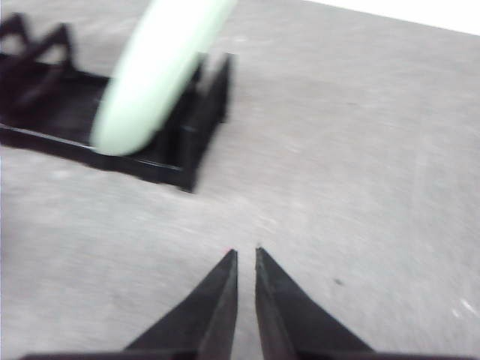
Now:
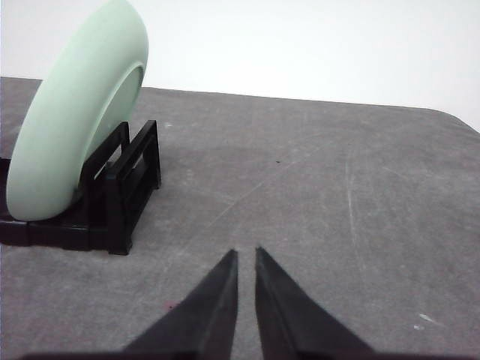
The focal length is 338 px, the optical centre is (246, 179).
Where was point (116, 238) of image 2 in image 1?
[185, 179]
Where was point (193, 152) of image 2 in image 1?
[262, 81]
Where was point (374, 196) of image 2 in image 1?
[448, 162]
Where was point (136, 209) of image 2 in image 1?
[204, 148]
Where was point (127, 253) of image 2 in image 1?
[193, 192]
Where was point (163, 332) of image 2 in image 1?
on the gripper
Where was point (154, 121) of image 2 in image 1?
[227, 55]
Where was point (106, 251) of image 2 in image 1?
[175, 187]
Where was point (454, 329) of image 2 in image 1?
out of view
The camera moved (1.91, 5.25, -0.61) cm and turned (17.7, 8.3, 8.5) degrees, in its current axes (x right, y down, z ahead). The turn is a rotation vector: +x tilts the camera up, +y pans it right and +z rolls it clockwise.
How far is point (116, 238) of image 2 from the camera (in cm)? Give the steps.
Match in image 1: (185, 179)
Lens distortion: small
Corrected for the turn = (185, 179) rotated by (-17.7, -8.3, -8.5) degrees = (137, 303)
Shift in y = 303 - 238 = 65 px
Pixels from centre = 303 - 179 = 124 px
Depth = (focal length * move down - pixels from centre * move ahead) / shift = (338 * 5.25 - 124 * (-0.61)) / 65 = (1774.5 - (-75.64)) / 65 = 1850.14 / 65 = 28.5 cm
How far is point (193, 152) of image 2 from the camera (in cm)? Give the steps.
Match in image 1: (262, 81)
Lens distortion: small
Corrected for the turn = (262, 81) rotated by (-17.7, -8.3, -8.5) degrees = (206, 190)
Shift in y = 190 - 152 = 38 px
Pixels from centre = 190 - 179 = 11 px
Depth = (focal length * move down - pixels from centre * move ahead) / shift = (338 * 5.25 - 11 * (-0.61)) / 38 = (1774.5 - (-6.71)) / 38 = 1781.21 / 38 = 46.9 cm
